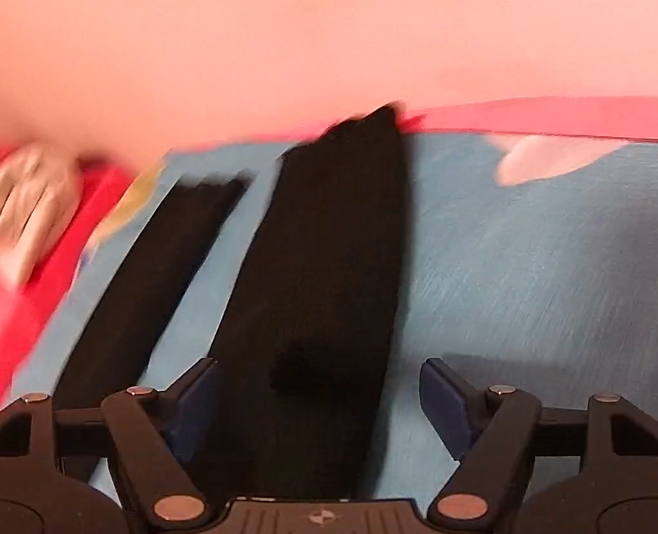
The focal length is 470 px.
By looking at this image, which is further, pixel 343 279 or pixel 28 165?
pixel 28 165

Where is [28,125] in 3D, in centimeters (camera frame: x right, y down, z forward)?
(-90.7, -42.1, 120.3)

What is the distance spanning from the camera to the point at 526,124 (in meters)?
0.212

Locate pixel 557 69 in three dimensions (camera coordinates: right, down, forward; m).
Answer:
(0.156, -0.132, 0.281)

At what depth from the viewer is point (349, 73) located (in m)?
0.404

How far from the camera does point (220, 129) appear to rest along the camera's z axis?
616mm

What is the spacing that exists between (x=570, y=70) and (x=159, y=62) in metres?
0.490

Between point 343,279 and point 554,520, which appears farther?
point 343,279

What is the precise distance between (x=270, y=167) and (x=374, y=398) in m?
0.210

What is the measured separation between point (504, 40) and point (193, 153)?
28.8cm

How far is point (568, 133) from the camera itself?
197mm

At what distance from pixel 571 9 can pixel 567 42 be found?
0.084ft

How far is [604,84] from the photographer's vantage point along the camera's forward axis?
0.267 metres

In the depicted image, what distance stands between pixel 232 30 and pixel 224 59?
0.169ft

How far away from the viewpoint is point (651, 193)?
5.96 inches

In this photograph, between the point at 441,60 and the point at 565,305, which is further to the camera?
the point at 441,60

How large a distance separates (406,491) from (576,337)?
75 millimetres

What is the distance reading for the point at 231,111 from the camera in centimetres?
56.3

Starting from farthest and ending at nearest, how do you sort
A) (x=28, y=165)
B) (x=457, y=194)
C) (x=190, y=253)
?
(x=28, y=165), (x=190, y=253), (x=457, y=194)

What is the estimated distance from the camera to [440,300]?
18.3 cm

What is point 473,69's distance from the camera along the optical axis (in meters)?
0.325

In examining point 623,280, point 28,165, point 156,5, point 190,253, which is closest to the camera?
point 623,280

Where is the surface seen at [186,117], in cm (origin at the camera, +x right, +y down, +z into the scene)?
(-20.3, -21.2, 64.3)
